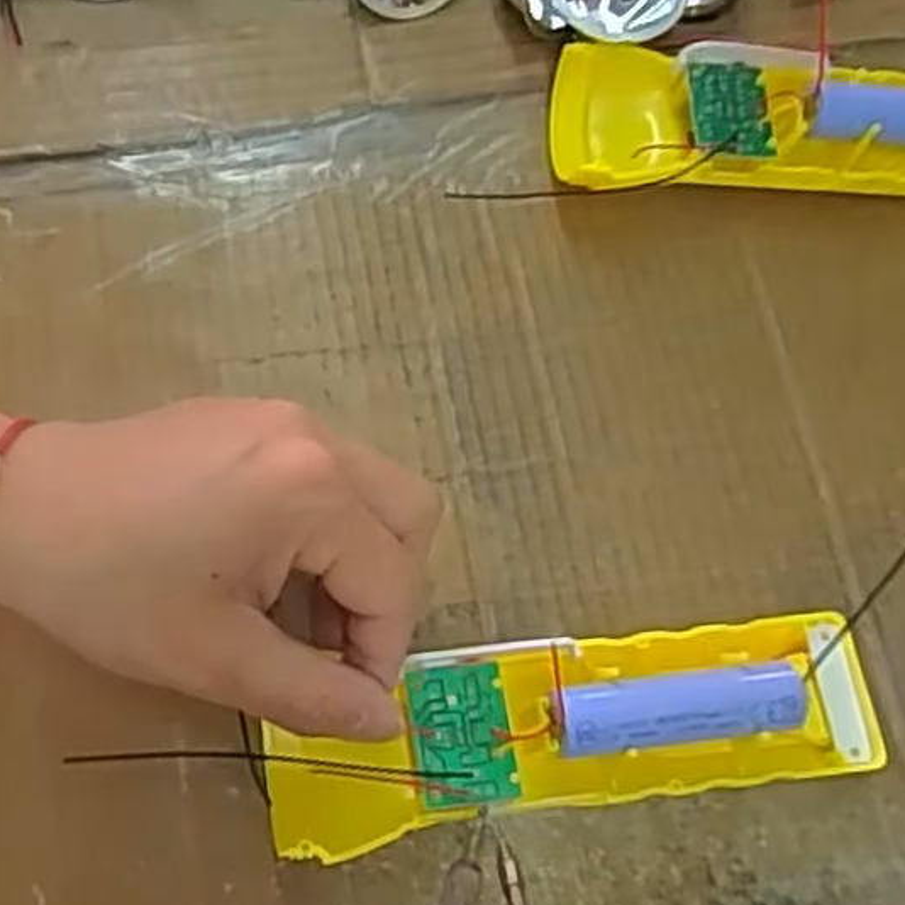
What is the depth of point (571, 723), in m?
0.28
